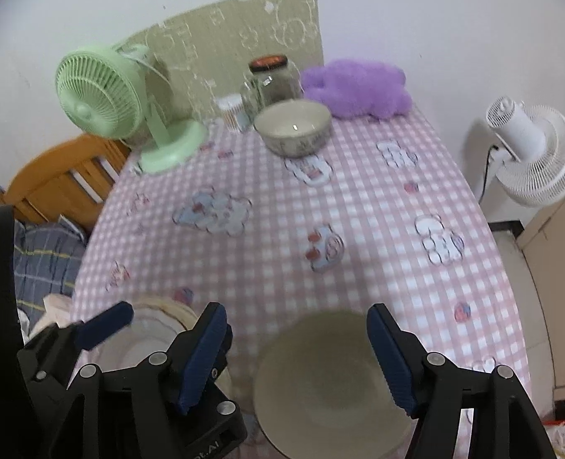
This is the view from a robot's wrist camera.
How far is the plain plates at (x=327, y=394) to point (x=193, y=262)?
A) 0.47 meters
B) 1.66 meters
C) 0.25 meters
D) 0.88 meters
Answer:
C
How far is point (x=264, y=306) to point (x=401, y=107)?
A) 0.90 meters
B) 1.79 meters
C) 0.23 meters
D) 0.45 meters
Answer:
D
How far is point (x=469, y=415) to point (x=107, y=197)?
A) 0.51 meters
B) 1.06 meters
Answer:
B
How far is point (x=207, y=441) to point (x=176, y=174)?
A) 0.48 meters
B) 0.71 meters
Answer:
A
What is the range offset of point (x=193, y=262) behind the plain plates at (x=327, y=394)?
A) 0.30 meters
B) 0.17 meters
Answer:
B
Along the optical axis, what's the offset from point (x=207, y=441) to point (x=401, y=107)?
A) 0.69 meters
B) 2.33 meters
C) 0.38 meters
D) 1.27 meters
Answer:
C
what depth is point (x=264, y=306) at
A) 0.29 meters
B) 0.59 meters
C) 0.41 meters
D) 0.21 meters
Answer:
A
